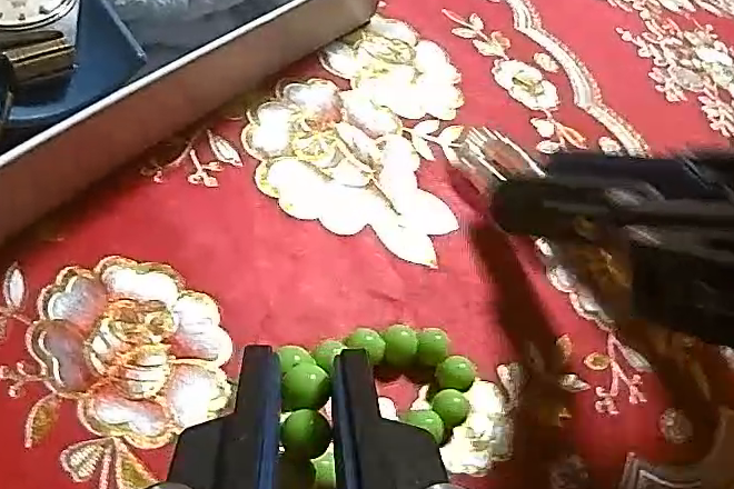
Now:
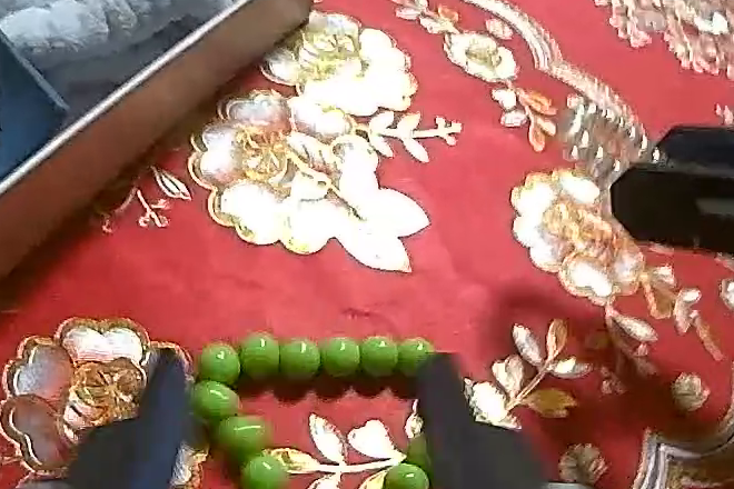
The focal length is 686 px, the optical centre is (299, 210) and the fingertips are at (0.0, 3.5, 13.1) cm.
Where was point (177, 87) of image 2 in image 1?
[242, 61]
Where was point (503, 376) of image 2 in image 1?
[506, 379]
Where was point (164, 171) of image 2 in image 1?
[218, 136]
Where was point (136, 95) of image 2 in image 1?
[210, 59]
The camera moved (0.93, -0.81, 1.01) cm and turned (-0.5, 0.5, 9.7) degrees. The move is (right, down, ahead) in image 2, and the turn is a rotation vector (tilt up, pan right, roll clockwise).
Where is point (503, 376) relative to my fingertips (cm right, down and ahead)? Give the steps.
Match in image 1: (506, 379)
Lens distortion: small
Without the rotation = (506, 379) rotated by (0.5, -0.5, -9.7) degrees = (524, 336)
Shift in y = 336 - 376 = -40 px
Pixels from centre = 336 - 210 = 126 px
Depth = (focal length · move down - pixels from centre · move ahead) / shift = (686 · (-0.81) - 126 · 1.01) / (-40) = (-555.66 - 127.26) / (-40) = -682.92 / (-40) = 17.1 cm
Right of the camera ≈ 5.4 cm
Down from the camera ≈ 4.4 cm
From the fingertips = (right, down, depth) - fingertips = (5.4, 4.4, 17.1) - (0.0, 3.5, 13.1) = (5.4, 0.9, 4.0) cm
If I closed now, would that point be between the fingertips? no
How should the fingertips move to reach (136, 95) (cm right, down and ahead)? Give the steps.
Match in image 1: (210, 59)
Lens distortion: small
Without the rotation = (210, 59) rotated by (0.5, -0.5, -9.7) degrees = (179, 70)
Shift in x = 179 - 136 = 43 px
Pixels from centre = 179 - 299 = -120 px
Depth = (focal length · move right - pixels from centre · move ahead) / shift = (686 · 0.93 - (-120) · 1.01) / 43 = (637.98 - (-121.2)) / 43 = 759.18 / 43 = 17.7 cm
Right of the camera ≈ -4.3 cm
Down from the camera ≈ -3.1 cm
From the fingertips = (right, down, depth) - fingertips = (-4.3, -3.1, 17.7) - (0.0, 3.5, 13.1) = (-4.3, -6.6, 4.6) cm
If I closed now, would that point be between the fingertips? no
